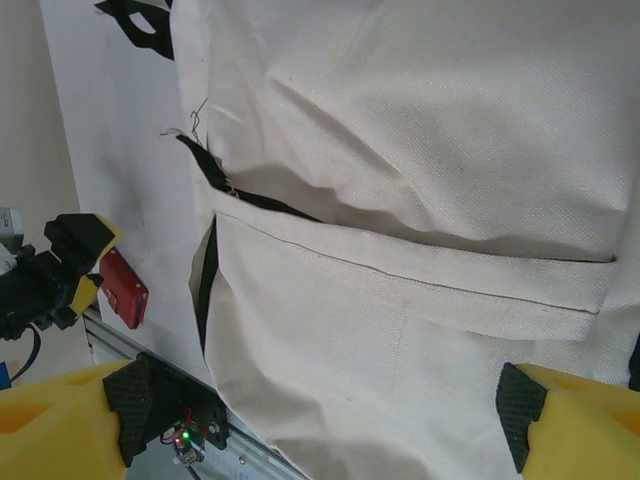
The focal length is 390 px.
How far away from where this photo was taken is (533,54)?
5.17 inches

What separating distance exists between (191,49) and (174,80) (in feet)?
0.30

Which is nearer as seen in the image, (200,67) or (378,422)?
(378,422)

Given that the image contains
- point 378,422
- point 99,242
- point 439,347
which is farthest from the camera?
point 99,242

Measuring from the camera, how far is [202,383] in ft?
1.59

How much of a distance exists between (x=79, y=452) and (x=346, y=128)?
0.14 metres

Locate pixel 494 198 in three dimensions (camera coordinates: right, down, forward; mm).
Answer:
(67, -16, 148)

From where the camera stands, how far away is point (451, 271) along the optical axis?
0.510 feet

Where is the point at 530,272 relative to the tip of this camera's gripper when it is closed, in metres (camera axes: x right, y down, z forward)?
(0.075, -0.022, 0.047)

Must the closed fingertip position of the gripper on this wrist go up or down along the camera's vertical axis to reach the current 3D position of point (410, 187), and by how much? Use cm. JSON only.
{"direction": "up", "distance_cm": 5.6}

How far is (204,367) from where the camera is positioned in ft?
1.55

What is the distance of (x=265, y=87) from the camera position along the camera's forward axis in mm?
185

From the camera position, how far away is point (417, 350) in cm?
18.4

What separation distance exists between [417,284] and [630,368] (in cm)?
8.6

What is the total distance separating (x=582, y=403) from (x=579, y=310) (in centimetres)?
8.3

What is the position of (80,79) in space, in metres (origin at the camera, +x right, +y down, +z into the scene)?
(-0.312, -0.211, 0.510)

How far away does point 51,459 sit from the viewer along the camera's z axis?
0.206ft

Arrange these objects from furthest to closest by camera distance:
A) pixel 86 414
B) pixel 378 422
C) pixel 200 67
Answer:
1. pixel 200 67
2. pixel 378 422
3. pixel 86 414

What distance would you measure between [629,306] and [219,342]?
26.1 centimetres

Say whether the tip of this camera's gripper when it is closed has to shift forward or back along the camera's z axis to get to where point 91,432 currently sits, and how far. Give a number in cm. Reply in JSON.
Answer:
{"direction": "back", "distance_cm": 2.1}

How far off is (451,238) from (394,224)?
0.03 metres

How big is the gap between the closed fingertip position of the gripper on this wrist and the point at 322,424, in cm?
20.4

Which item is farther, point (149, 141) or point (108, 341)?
point (108, 341)

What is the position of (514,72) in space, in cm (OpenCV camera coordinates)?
(6.8, -5.8, 13.5)

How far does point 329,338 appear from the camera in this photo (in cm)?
22.5

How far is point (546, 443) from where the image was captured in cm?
7.5

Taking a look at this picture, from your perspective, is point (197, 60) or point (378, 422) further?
point (197, 60)
